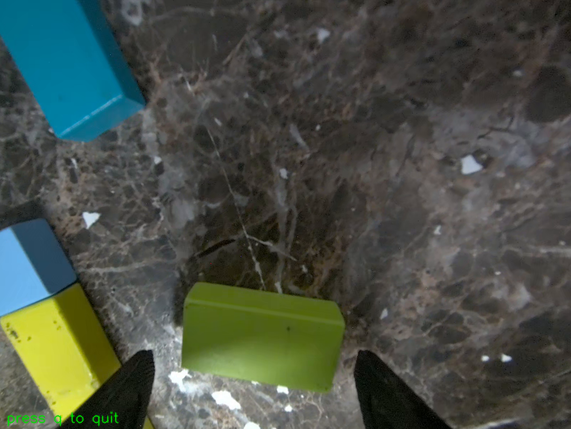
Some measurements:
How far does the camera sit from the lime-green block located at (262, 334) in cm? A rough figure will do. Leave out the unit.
9
